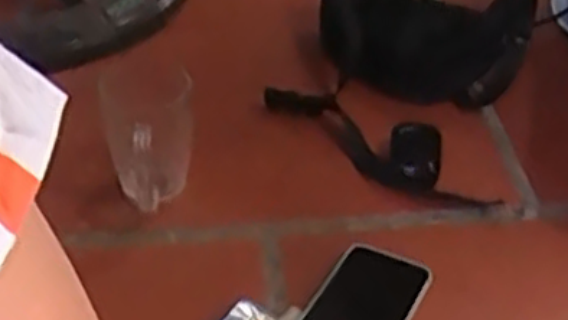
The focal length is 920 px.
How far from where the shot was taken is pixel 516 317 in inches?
29.39

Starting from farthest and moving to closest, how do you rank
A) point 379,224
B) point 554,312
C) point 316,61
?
1. point 316,61
2. point 379,224
3. point 554,312

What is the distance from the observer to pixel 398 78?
3.270 feet

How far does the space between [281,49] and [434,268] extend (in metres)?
0.351

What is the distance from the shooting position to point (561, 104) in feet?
3.224

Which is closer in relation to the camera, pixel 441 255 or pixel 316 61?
pixel 441 255

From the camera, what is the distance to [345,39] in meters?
0.996

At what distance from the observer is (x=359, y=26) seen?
992mm

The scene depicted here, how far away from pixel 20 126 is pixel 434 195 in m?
0.617

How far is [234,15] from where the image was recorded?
3.578ft

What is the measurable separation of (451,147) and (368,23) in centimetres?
18.7

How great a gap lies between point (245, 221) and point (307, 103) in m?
0.165

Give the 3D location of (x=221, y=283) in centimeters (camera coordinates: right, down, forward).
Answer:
(-5.1, 10.2, 77.3)

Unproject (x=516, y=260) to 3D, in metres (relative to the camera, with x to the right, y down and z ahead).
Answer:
(0.204, 0.088, 0.790)

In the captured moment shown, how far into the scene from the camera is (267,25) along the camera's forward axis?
106.7 cm

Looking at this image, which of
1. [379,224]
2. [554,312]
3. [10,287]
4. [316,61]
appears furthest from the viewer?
[316,61]

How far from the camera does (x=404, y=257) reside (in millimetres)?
796

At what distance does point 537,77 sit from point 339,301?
380 millimetres

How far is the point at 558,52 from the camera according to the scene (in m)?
1.017

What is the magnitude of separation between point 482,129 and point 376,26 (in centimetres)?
16.9

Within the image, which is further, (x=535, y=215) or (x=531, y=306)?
(x=535, y=215)

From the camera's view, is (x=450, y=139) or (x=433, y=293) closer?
(x=433, y=293)

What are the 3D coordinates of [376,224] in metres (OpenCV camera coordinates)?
(0.084, 0.058, 0.829)
